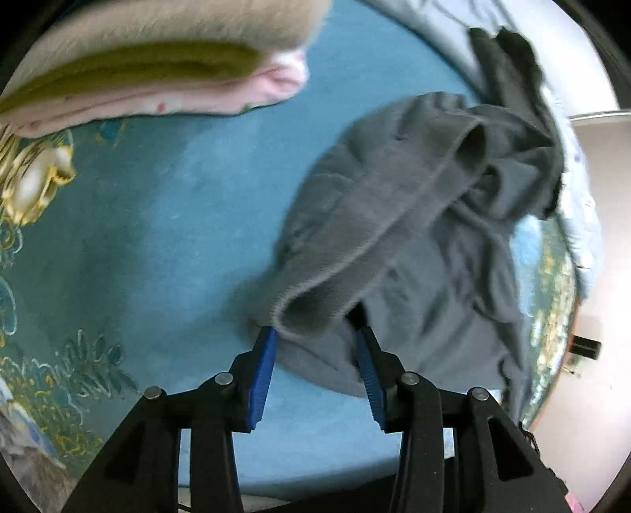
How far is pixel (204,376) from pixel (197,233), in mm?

109

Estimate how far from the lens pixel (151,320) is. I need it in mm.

148

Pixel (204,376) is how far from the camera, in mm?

162

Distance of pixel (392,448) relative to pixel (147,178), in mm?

388

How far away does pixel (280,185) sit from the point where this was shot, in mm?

178

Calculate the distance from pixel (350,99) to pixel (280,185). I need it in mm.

121

